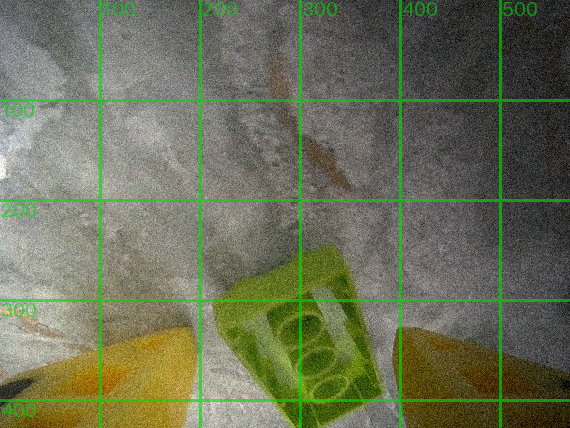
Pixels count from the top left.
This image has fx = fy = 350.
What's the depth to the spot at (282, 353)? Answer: Roughly 96 millimetres.
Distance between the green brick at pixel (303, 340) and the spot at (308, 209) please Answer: The distance is about 33 millimetres.
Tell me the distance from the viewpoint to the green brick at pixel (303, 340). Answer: 88 millimetres from the camera.
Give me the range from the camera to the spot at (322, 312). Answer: Approximately 101 millimetres.
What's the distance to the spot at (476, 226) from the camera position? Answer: It's roughly 106 millimetres from the lens.
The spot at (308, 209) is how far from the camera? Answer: Approximately 83 millimetres.
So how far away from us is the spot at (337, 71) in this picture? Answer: Maybe 68 millimetres.
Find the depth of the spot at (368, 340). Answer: Roughly 97 millimetres.
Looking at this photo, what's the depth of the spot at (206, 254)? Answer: Close to 80 millimetres.
